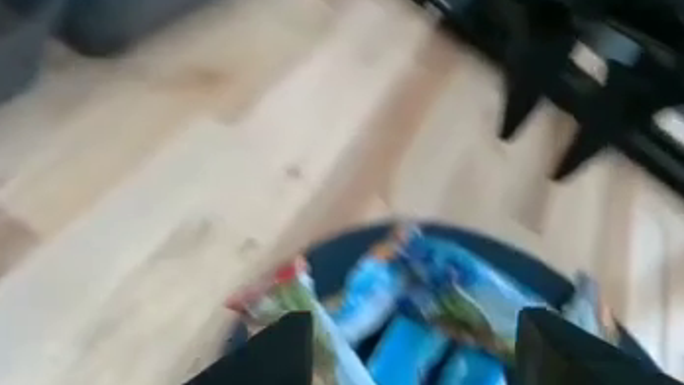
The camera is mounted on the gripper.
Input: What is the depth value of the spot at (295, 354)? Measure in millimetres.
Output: Estimated at 87 mm.
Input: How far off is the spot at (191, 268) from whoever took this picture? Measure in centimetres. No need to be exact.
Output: The depth is 35 cm.
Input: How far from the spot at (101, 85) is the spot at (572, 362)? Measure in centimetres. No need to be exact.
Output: It comes to 39 cm.
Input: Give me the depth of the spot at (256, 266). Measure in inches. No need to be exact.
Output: Its depth is about 15 in.
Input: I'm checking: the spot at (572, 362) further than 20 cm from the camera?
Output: No
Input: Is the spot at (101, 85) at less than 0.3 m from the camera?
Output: No
